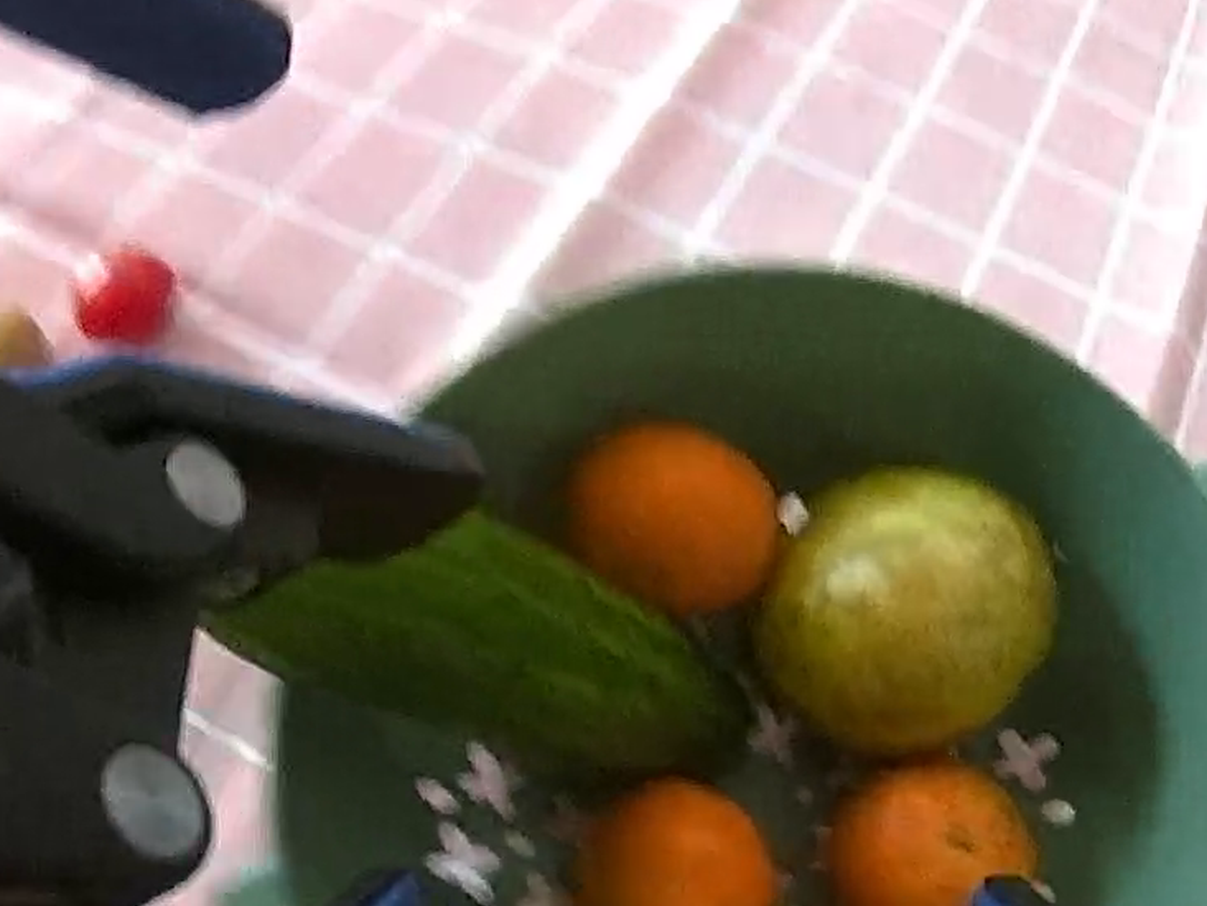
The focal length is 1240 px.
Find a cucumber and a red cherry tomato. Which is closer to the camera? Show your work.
Cucumber: at (481, 630), depth ≈ 19.5 cm
Red cherry tomato: at (124, 295), depth ≈ 29.1 cm
Compare the depths: 19.5 < 29.1
Answer: cucumber
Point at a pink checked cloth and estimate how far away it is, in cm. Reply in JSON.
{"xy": [618, 12], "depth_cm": 37.1}
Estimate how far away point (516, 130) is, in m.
0.347
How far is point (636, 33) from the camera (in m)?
0.368
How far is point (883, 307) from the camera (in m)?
0.247
